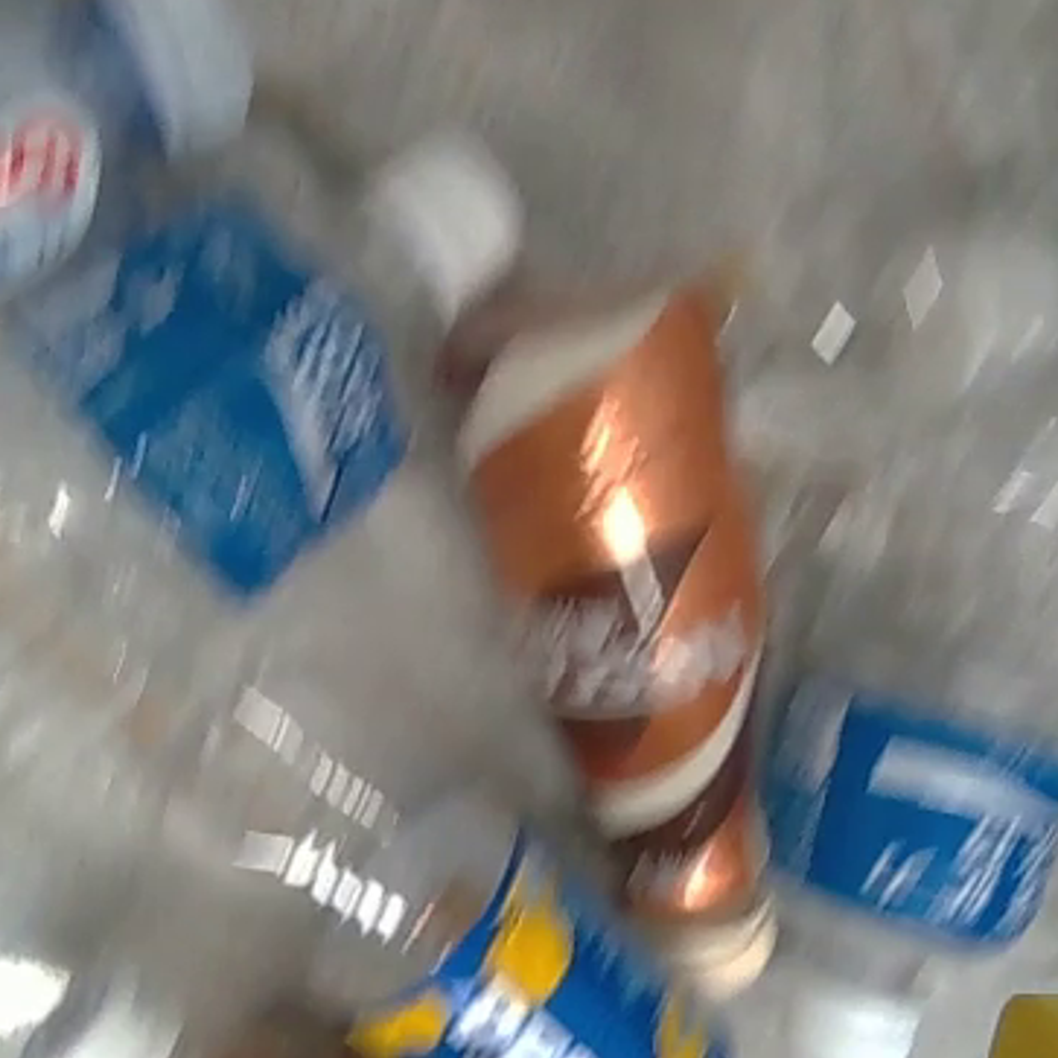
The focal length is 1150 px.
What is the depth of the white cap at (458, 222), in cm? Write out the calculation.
Actual span: about 3.1 cm
Edge pixels: (405, 149), (499, 278)
Span in pixels = sqrt((499 - 405)^2 + (278 - 149)^2) = 160 px
Distance = focal length * actual span / span in pixels = 1150 * 3.1 / 160 = 22.3 cm
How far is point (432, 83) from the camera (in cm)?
25.2
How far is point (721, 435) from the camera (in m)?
0.217
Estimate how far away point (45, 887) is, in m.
0.253
